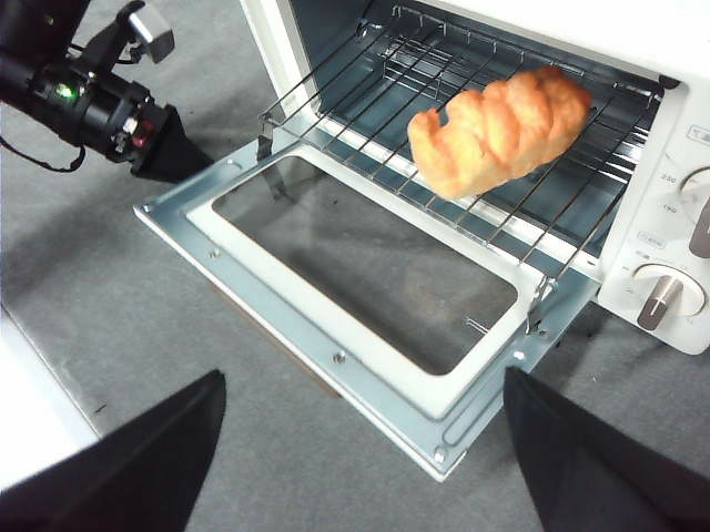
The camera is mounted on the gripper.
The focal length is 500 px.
- camera to the oven distance pls
- ~38.6 cm
- What is the longest measurement of the bread?
- ~10.4 cm
- Could you tell me the width of the bread?
- ~5.4 cm
